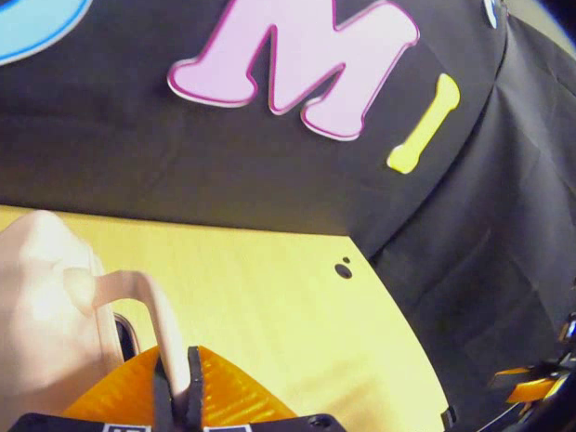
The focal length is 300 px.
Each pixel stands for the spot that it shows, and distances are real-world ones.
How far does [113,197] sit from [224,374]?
1.391 feet

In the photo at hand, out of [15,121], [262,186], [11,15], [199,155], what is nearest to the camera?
[11,15]

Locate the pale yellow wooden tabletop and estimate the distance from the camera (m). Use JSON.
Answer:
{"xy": [294, 311], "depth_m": 0.563}

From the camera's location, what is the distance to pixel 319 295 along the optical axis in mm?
631

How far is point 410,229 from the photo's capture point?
980mm

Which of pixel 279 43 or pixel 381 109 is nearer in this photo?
pixel 279 43

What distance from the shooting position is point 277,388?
40.6 centimetres

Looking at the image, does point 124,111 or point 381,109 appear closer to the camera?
point 124,111

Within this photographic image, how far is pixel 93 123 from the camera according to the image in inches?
11.73

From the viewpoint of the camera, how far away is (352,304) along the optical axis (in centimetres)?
66.9

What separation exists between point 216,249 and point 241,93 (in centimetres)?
35.4

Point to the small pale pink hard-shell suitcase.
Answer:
(6, 339)

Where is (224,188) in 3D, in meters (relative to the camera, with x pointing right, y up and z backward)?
(-0.107, 0.054, -0.503)

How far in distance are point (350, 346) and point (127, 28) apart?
69.4 centimetres

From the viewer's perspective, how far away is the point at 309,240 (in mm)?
774

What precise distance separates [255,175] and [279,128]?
10.7cm

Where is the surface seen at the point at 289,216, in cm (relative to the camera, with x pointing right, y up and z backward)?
(0.4, 0.0, -65.4)

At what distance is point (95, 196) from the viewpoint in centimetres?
40.5

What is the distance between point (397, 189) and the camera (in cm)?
74.4
